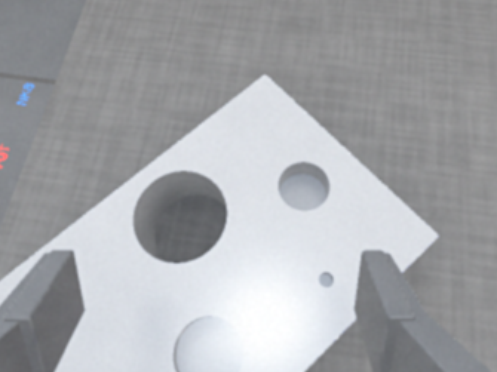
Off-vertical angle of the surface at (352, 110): 90 degrees
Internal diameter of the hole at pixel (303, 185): 1 in
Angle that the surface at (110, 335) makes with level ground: 0 degrees
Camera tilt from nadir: 19 degrees
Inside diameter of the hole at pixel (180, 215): 2 in
